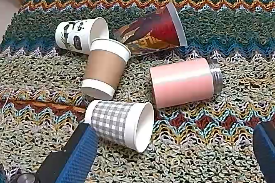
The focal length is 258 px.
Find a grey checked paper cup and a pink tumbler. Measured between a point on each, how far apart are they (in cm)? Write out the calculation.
Grey checked paper cup: at (122, 124), depth ≈ 32.5 cm
Pink tumbler: at (182, 82), depth ≈ 37.2 cm
Gap in the image plane ≈ 9.6 cm
Depth gap = 37.2 - 32.5 = 4.7 cm
Total distance = sqrt(gap in the image plane^2 + depth gap^2) = sqrt(9.6^2 + 4.7^2) = 10.7 cm
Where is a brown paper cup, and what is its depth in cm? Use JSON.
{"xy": [105, 68], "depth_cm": 38.5}
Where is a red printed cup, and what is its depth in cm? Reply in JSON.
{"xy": [153, 30], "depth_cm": 42.5}
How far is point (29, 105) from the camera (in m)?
0.406
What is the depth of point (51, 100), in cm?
41.0
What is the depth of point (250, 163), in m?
0.353
